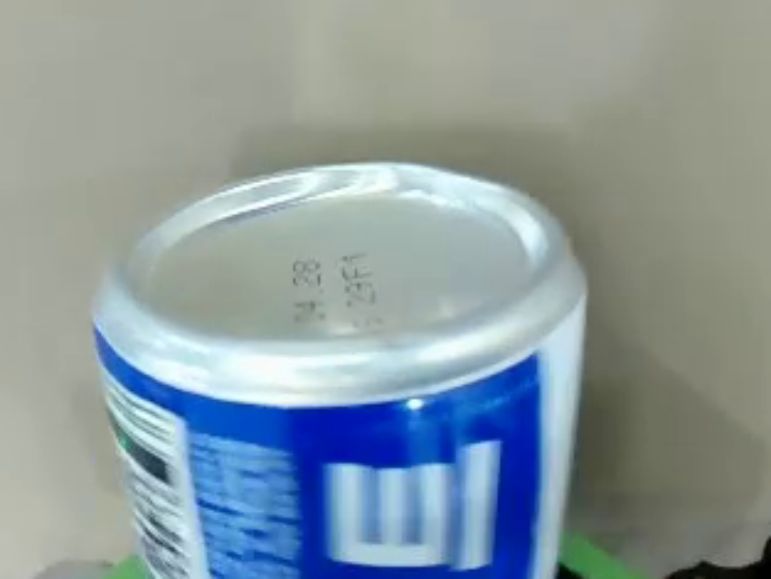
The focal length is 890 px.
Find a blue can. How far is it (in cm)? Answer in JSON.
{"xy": [338, 348], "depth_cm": 7.3}
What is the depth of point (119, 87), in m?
0.114
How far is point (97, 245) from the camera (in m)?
0.125
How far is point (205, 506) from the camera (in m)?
0.080
